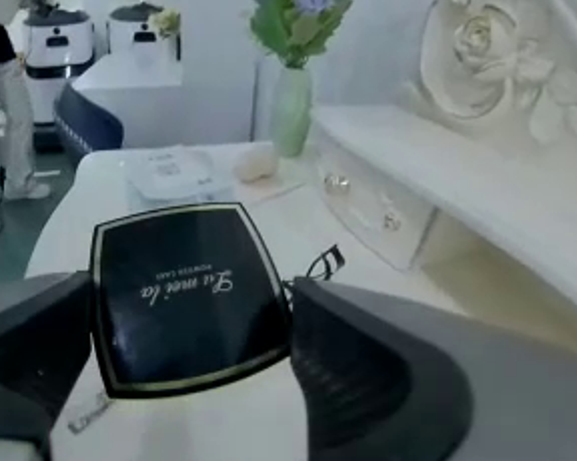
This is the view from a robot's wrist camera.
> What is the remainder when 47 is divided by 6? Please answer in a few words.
The remainder is 5.
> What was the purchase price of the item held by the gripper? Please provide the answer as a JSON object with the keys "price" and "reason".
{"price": null, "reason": "The purchase price cannot be determined from the photo."}
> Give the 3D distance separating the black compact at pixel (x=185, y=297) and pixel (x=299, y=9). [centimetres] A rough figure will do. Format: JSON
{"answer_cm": 29}
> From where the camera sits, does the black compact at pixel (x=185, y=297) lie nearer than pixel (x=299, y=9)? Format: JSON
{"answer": true}
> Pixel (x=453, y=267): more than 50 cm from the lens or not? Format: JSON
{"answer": false}
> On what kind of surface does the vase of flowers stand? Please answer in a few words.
A white table or desk.
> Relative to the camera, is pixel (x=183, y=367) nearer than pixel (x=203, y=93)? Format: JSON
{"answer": true}
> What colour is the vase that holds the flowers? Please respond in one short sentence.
The vase is pale green.
